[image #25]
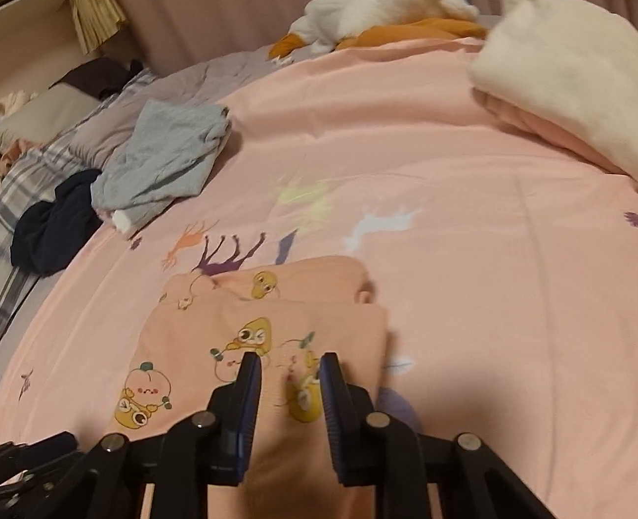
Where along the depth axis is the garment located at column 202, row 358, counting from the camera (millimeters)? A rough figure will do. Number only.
175
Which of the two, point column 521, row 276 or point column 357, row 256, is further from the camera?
point column 357, row 256
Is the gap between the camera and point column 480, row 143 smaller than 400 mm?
Yes.
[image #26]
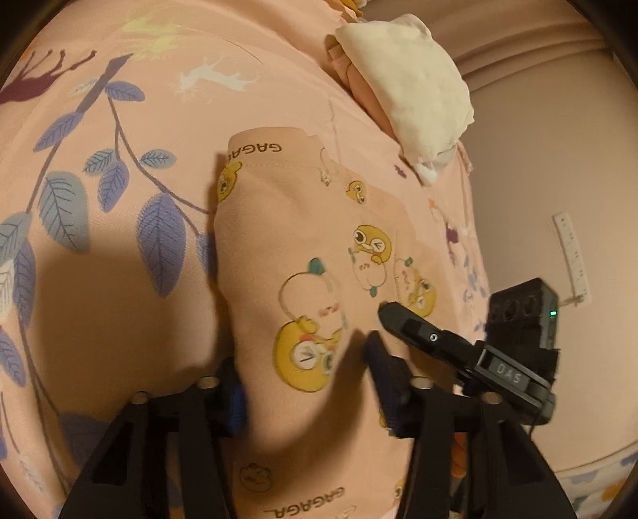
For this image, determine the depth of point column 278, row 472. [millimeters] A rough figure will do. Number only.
71
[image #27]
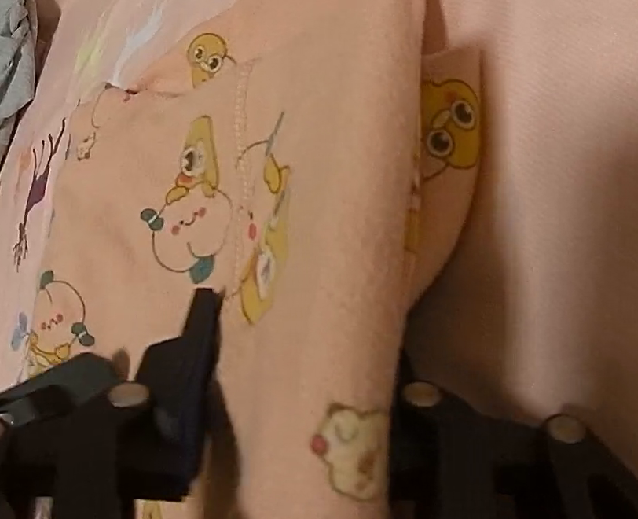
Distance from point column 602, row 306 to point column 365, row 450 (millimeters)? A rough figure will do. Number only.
49
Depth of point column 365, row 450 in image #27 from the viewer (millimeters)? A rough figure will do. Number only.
69
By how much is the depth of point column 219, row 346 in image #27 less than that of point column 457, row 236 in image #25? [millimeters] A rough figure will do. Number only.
117
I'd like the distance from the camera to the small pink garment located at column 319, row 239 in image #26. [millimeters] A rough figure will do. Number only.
111
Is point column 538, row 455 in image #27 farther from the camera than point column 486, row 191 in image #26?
No.
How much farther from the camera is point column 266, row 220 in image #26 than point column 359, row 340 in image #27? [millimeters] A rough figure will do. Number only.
25
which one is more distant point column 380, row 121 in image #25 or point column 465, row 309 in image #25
point column 380, row 121 in image #25
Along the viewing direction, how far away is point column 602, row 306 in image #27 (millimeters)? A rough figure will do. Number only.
78
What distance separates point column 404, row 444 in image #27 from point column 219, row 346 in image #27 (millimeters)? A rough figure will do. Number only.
42
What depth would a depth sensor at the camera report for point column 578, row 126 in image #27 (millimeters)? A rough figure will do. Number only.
84
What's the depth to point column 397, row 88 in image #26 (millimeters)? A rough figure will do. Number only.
258
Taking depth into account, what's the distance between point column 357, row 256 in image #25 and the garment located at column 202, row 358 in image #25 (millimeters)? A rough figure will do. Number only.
134
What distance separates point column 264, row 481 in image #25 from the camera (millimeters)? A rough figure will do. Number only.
105
